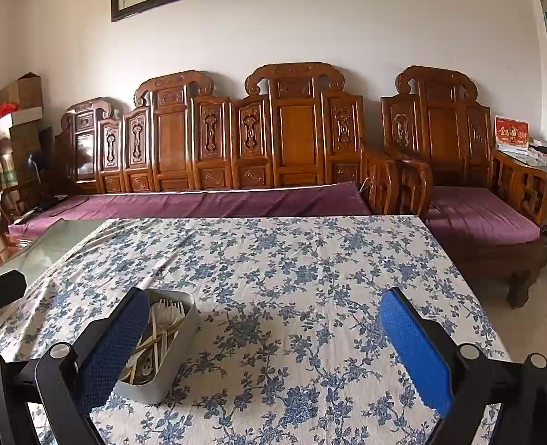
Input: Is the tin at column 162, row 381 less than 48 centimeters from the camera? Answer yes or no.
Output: yes
